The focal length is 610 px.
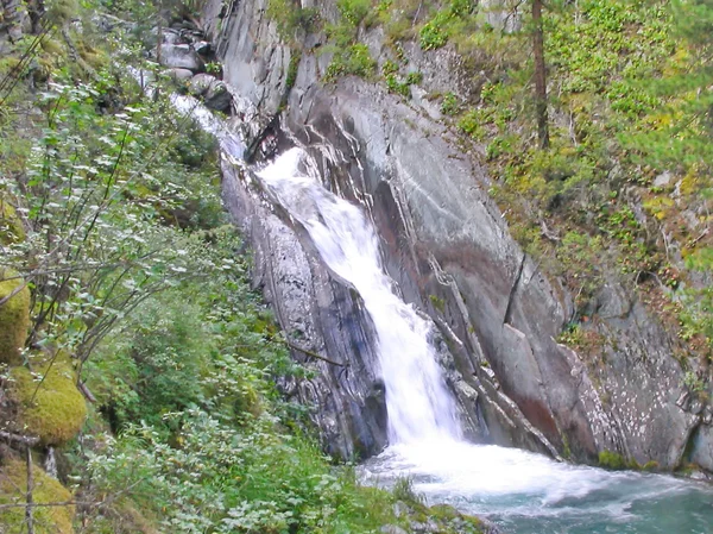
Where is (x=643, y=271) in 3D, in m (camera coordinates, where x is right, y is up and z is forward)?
(4.74, -0.08, 10.04)

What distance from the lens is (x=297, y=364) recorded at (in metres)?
10.2

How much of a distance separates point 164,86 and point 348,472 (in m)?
9.81

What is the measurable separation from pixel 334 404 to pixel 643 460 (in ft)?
16.2

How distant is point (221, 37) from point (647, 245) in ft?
71.6

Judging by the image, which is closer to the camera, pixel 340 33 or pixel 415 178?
pixel 415 178

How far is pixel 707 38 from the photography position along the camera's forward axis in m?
8.64

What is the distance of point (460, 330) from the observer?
40.0 ft

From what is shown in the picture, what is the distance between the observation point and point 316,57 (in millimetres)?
19812

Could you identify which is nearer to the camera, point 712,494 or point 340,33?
point 712,494

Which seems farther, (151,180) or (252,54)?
(252,54)

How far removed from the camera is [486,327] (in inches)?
462

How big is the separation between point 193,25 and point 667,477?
93.5 feet

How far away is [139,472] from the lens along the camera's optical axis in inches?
168

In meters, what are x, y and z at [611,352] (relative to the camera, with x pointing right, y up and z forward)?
(4.21, -1.41, 10.05)

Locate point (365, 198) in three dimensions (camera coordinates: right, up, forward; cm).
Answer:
(23, 175, 1543)

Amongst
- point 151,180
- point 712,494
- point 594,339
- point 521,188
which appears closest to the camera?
point 151,180

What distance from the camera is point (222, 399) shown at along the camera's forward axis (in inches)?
275

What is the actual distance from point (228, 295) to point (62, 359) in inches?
253

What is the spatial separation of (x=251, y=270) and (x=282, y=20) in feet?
40.3

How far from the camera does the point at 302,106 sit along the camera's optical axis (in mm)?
19656

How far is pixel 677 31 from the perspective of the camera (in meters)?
8.65

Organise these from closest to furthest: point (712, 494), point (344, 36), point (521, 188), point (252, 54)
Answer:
1. point (712, 494)
2. point (521, 188)
3. point (344, 36)
4. point (252, 54)
